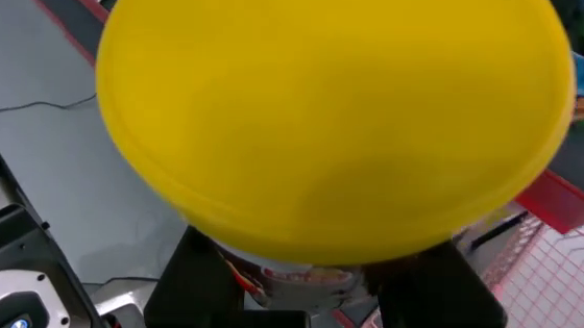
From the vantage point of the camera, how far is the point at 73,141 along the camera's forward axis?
1.385 m

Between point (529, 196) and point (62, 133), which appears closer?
point (529, 196)

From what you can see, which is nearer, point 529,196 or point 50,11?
point 529,196

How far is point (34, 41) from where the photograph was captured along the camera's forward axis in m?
1.674

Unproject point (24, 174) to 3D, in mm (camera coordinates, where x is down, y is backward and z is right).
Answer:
(41, -1295, -1051)

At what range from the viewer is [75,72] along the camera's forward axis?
1590mm

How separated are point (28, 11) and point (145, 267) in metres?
1.614

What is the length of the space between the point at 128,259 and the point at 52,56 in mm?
1161

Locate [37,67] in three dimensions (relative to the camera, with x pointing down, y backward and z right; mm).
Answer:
(-468, -1593, -1231)

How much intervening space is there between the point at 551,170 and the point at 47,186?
59.89 inches

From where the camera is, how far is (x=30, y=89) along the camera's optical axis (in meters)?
1.521

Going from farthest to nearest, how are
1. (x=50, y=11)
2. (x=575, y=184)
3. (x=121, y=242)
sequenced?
(x=50, y=11), (x=121, y=242), (x=575, y=184)

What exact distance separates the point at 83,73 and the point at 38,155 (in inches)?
18.54

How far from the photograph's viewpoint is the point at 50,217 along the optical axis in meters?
1.223

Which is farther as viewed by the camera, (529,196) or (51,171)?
(51,171)

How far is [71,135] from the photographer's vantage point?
4.584 feet

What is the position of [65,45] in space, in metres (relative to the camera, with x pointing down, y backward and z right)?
(-0.600, -1.673, -1.145)

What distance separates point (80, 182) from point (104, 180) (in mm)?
96

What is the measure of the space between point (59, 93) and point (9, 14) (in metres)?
0.692

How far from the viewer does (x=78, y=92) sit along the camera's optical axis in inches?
60.36

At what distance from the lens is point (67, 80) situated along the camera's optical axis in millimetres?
1562

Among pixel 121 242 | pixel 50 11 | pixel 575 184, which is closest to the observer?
pixel 575 184

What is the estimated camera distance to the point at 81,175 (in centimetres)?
130.5
